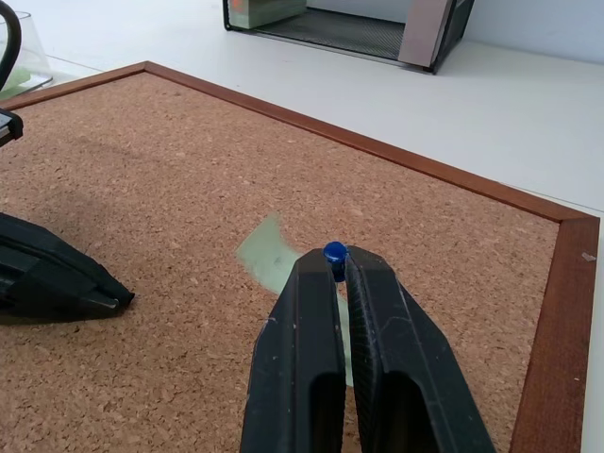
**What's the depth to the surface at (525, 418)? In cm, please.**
12.2 cm.

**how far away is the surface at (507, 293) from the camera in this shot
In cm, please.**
16.4 cm.

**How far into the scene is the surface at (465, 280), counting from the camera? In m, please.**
0.168 m.

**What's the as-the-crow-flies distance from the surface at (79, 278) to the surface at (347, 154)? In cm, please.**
17.5 cm.

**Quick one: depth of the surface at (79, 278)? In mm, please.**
137 mm.

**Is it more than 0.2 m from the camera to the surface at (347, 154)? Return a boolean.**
True

